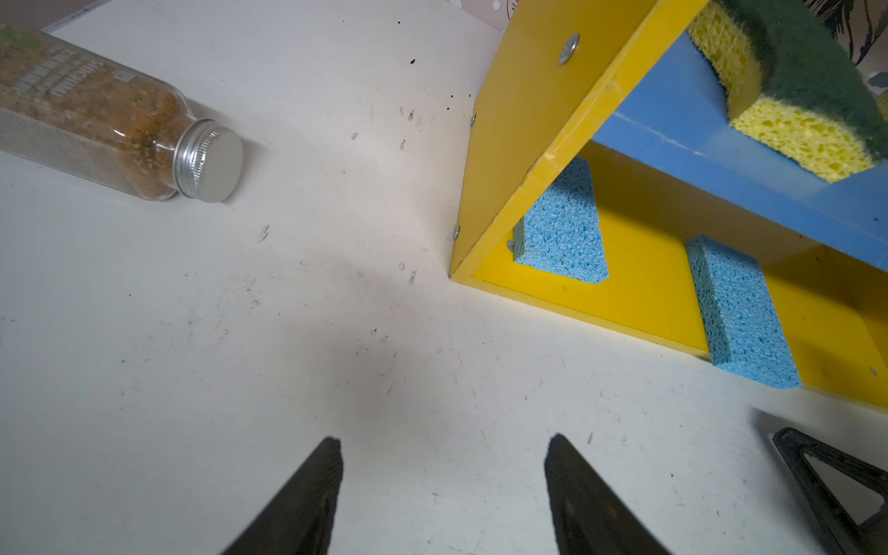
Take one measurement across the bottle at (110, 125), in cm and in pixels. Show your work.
Physical size ≈ 5.8 cm
Opposite edges: (92, 180), (130, 69)
Apparent size = √((130 - 92)² + (180 - 69)²) = 117 px
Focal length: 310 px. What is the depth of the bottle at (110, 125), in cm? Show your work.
Depth = focal length · physical size / apparent size = 310 · 5.8 / 117 = 15.4 cm
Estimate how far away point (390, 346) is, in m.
0.196
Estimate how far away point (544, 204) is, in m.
0.254
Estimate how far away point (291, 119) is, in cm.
24.4
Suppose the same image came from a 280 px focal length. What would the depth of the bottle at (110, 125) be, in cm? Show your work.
Depth = focal length · physical size / apparent size = 280 · 5.8 / 117 = 13.9 cm
